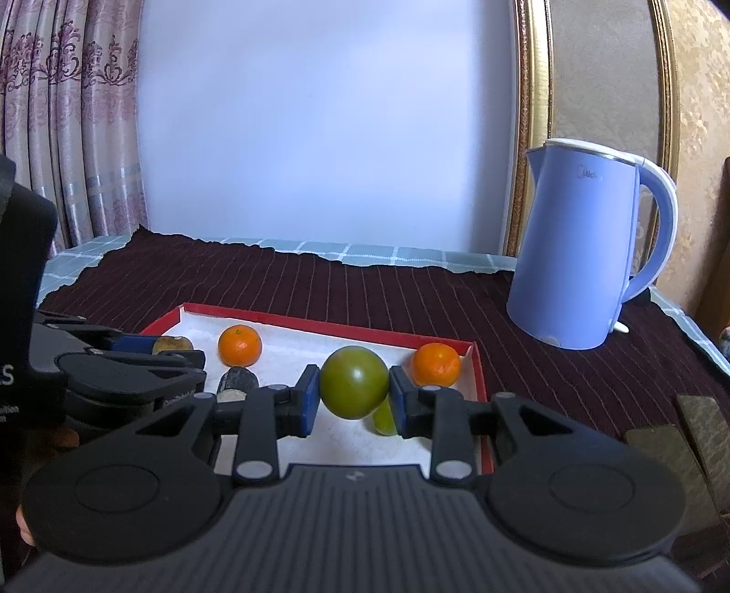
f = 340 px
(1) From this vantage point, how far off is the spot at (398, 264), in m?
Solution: From the lens, the spot at (398, 264) is about 0.554 m away.
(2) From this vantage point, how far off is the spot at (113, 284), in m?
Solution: From the lens, the spot at (113, 284) is about 0.462 m away.
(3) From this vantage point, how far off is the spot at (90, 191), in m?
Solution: From the lens, the spot at (90, 191) is about 0.845 m away.
